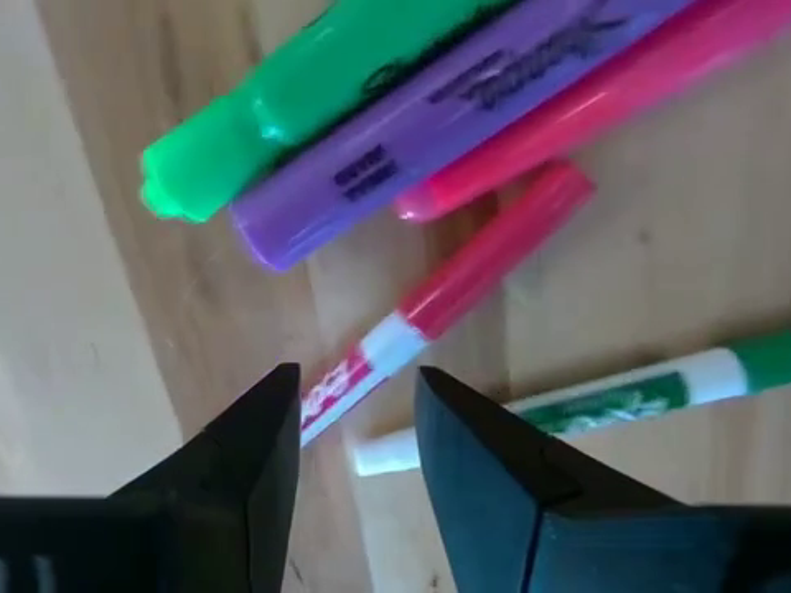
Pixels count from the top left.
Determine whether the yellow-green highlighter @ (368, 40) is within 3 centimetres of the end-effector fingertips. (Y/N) N
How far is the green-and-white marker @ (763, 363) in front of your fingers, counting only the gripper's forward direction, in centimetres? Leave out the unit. 0.8
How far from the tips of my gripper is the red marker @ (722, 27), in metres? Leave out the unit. 0.090
